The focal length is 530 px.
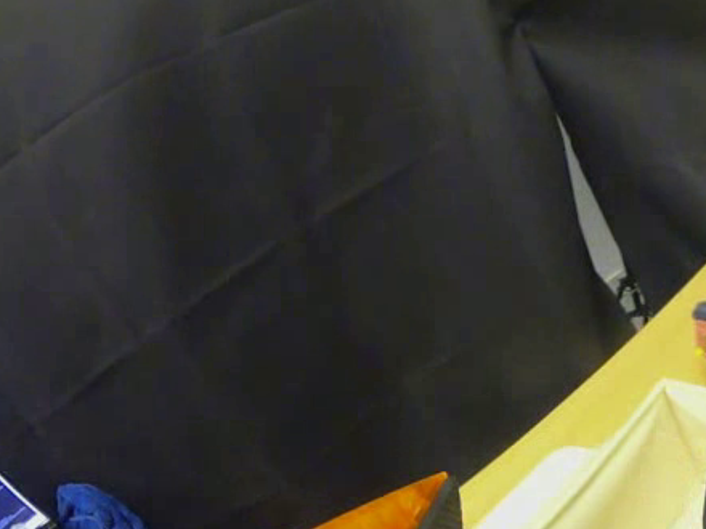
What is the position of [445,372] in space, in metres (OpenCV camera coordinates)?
(0.164, 0.231, 0.958)

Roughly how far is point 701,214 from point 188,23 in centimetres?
92.4

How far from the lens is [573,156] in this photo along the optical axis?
1002 millimetres

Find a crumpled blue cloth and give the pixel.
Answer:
(98,518)

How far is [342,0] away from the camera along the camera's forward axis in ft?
2.581

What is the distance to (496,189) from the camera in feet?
3.066

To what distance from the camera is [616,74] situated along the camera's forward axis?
0.764 meters

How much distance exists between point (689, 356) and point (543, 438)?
8.41 inches

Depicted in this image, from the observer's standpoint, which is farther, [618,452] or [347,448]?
[347,448]

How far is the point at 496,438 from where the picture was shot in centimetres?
101.5

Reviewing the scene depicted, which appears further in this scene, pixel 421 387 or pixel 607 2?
pixel 421 387

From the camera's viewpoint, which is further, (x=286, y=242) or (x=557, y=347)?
(x=557, y=347)

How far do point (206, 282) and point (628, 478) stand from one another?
0.666m

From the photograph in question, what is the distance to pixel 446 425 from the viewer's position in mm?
972

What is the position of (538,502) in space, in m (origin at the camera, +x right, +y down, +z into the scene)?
(0.162, 0.274, 0.453)

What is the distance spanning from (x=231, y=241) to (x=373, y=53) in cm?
40.7

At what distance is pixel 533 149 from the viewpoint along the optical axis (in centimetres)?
94.4

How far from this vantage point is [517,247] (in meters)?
0.964
